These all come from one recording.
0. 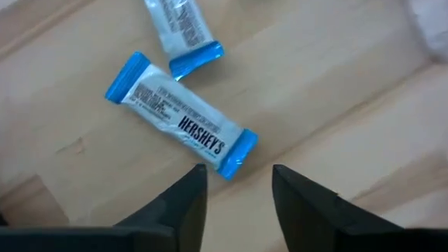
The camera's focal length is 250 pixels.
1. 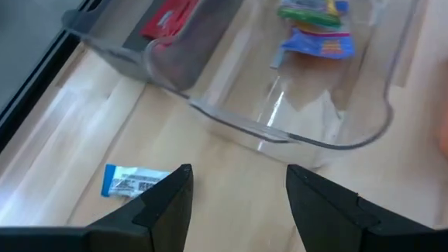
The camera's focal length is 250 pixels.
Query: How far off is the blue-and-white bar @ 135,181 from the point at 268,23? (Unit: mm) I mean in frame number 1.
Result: ~242mm.
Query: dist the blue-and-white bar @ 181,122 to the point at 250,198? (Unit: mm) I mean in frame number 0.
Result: ~70mm.
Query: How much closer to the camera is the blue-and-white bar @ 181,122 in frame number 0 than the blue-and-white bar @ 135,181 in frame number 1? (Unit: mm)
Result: 92mm.
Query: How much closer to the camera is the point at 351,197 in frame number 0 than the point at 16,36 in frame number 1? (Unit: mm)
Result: 1523mm.
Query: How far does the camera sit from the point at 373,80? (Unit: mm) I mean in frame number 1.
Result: ~264mm.
